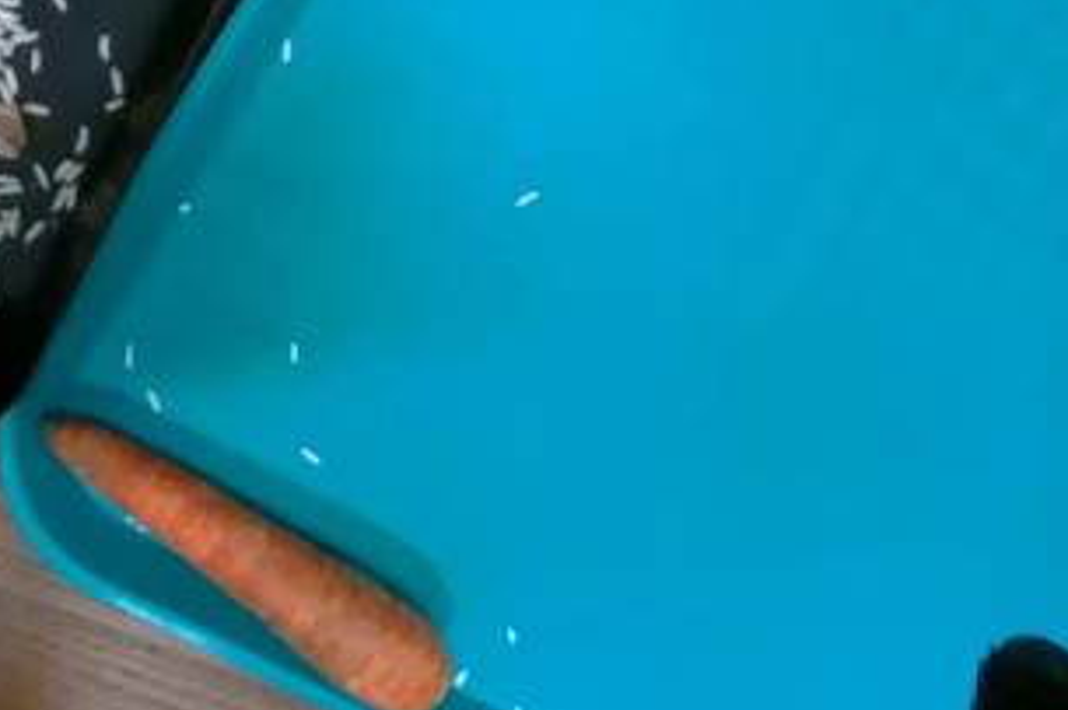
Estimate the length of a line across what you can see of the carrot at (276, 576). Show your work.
True size ≈ 12.4 cm
Edge pixels: (58, 421), (443, 695)
Size in the image = sqrt((443 - 58)^2 + (695 - 421)^2) = 473 px
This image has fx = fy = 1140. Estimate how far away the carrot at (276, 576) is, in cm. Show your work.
Depth = focal length * true size / size in the image = 1140 * 12.4 / 473 = 29.9 cm
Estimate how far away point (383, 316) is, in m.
0.300
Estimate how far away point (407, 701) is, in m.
0.301
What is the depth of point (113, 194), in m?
0.271
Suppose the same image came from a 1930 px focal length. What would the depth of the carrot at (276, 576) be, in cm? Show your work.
Depth = focal length * true size / size in the image = 1930 * 12.4 / 473 = 50.6 cm
